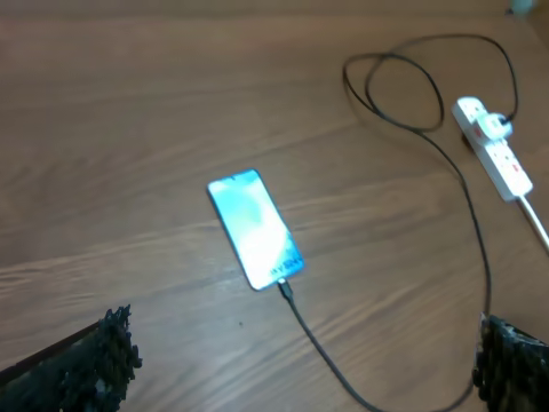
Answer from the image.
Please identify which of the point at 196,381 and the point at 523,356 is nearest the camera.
point at 523,356
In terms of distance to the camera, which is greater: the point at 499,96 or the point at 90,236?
point at 499,96
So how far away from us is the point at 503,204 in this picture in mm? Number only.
619
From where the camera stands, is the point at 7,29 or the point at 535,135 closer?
point at 7,29
